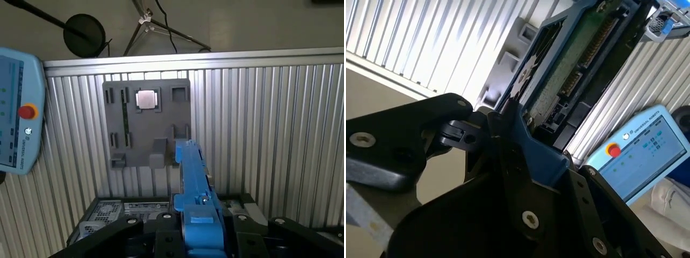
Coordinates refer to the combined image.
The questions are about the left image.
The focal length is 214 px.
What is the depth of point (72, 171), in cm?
54.4
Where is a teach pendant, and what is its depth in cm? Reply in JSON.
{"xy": [16, 113], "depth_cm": 47.1}
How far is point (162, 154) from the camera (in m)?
0.396
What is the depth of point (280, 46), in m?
1.252
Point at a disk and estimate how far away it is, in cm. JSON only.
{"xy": [193, 178], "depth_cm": 16.9}
